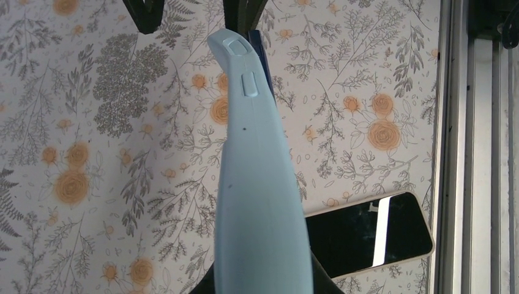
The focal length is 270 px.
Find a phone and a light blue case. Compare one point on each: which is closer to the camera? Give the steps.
Phone: at (368, 235), depth ≈ 29.4 cm
Light blue case: at (256, 177), depth ≈ 5.8 cm
Compare the depths: 5.8 < 29.4
Answer: light blue case
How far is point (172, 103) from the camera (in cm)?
35.3
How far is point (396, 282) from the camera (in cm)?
29.4
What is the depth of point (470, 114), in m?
0.327
